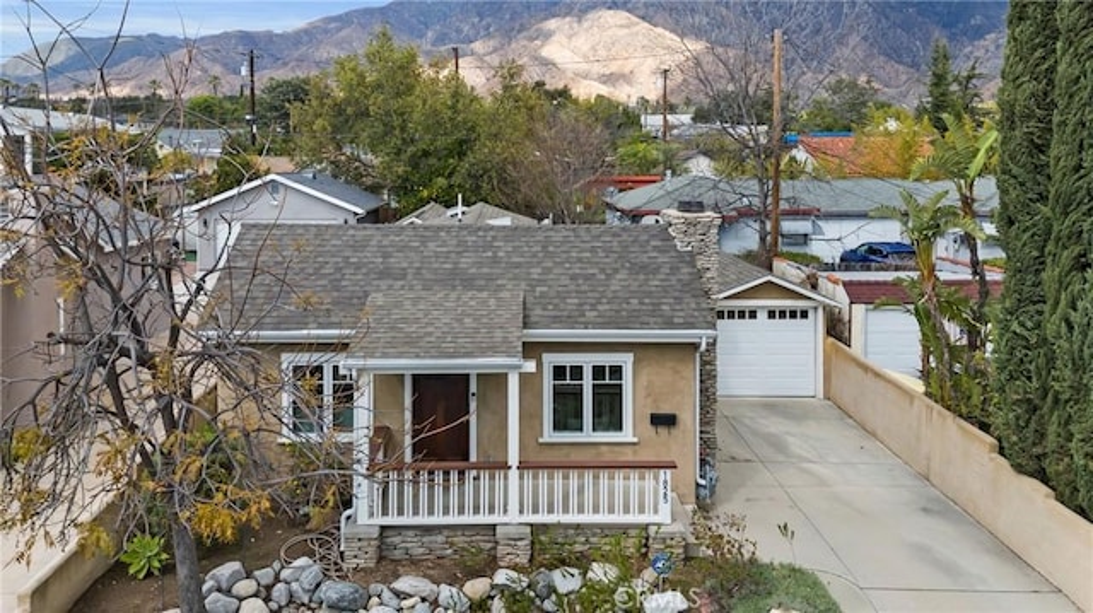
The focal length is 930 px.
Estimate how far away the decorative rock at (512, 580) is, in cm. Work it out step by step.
Edges: (492, 575), (528, 582)
True size ≈ 42.1 cm
Apparent size = √((528 - 492)² + (582 - 575)²) = 37 px
Depth = focal length × true size / apparent size = 930 × 42.1 / 37 = 1058.2 cm
